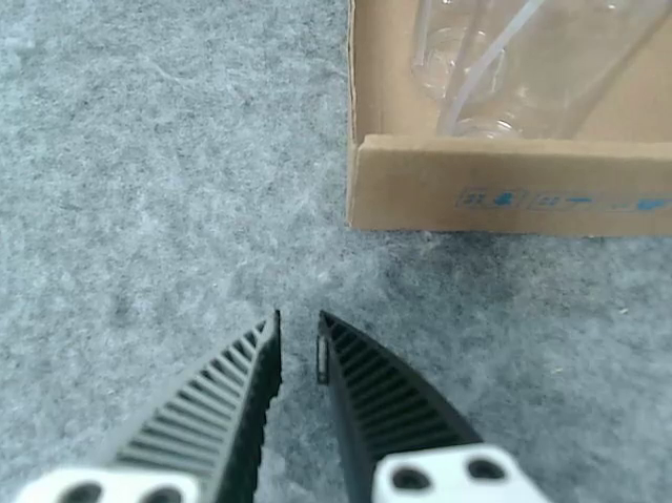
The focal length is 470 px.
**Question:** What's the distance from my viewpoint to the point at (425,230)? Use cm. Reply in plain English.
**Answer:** Measured from the camera, the point at (425,230) is 17.4 cm away.

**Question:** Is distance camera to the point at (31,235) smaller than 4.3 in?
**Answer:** nope

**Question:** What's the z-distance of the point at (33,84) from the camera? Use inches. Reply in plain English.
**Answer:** From where the picture was taken, the point at (33,84) is about 7.6 in away.

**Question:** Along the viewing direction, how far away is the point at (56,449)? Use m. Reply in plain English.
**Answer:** The range from the camera to the point at (56,449) is 0.149 m.

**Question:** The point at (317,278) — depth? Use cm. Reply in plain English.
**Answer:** In this image, the depth of the point at (317,278) is roughly 16.7 cm.

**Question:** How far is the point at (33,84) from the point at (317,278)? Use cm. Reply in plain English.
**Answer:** The real-world distance between the point at (33,84) and the point at (317,278) is approximately 14.2 cm.

